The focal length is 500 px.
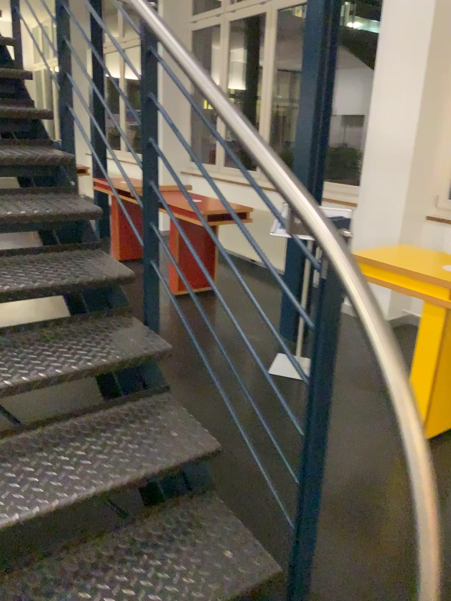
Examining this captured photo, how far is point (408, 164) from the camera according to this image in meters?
3.73

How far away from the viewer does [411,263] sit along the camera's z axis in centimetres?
255

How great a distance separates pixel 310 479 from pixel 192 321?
9.58ft

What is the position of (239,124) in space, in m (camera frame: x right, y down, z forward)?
(0.03, -0.36, 1.05)

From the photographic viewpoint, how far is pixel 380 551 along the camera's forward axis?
1895 millimetres

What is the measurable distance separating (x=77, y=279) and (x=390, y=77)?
10.1ft

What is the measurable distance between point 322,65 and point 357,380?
6.63ft

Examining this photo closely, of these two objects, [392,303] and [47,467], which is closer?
[47,467]

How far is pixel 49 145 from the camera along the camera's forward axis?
87.8 inches

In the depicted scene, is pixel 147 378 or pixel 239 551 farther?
pixel 147 378

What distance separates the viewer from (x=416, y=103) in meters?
3.61

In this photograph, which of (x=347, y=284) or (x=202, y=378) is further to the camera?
(x=202, y=378)

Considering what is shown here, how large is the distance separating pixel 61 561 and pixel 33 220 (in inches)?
47.0

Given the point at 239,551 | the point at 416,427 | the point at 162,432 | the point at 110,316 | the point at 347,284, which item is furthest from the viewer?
the point at 110,316

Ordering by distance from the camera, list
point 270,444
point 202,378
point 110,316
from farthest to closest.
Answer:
point 202,378 > point 270,444 > point 110,316

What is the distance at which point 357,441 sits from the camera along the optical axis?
2.55m

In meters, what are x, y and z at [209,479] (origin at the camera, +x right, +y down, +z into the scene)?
(-0.05, 0.56, 1.51)

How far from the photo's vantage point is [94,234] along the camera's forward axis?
78.9 inches

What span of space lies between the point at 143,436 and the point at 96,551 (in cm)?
30

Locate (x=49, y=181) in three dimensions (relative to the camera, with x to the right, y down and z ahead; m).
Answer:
(-0.75, -0.49, 2.15)

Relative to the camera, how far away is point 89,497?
5.08 ft

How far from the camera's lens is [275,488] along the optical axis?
7.00 ft

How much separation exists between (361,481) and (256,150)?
1779mm
